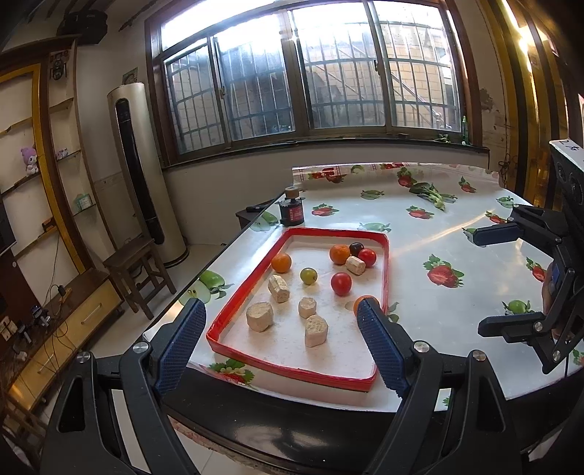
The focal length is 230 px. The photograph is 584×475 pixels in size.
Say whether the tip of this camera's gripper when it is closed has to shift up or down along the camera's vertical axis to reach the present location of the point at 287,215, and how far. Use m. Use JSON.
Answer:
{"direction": "up", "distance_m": 0.094}

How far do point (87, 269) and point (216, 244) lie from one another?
1310mm

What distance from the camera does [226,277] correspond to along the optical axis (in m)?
0.397

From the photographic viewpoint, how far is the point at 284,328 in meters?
0.282

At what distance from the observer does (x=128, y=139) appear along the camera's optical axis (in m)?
1.402

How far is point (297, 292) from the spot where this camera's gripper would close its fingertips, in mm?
219

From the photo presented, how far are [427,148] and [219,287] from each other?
152.2cm

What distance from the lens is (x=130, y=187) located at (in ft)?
5.216

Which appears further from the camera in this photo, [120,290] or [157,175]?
[157,175]

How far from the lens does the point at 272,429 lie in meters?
0.156

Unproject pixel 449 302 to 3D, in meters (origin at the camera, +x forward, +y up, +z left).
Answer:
(0.254, -0.093, -0.250)

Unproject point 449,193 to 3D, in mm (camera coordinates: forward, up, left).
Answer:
(607, 159, -587)

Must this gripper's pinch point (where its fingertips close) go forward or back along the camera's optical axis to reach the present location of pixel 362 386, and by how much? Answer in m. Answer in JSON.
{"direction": "forward", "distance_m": 0.045}

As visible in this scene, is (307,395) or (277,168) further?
(277,168)

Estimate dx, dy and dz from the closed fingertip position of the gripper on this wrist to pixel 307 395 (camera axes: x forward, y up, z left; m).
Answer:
(0.061, -0.126, -0.028)

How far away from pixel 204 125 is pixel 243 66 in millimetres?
683

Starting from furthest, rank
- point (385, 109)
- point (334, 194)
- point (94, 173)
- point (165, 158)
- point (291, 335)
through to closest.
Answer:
1. point (165, 158)
2. point (94, 173)
3. point (385, 109)
4. point (334, 194)
5. point (291, 335)

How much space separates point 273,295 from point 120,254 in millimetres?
1481

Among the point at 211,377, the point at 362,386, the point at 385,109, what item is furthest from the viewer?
the point at 385,109

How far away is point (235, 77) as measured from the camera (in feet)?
4.975

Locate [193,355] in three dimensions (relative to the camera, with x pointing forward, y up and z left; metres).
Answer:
(0.251, -0.151, 0.113)

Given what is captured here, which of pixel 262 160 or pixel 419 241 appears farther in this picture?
pixel 262 160

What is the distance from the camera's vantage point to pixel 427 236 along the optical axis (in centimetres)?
41.4

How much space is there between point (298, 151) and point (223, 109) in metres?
0.759

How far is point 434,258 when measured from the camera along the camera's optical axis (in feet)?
1.145

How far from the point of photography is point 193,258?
202.5 centimetres

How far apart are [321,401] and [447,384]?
6.63 inches
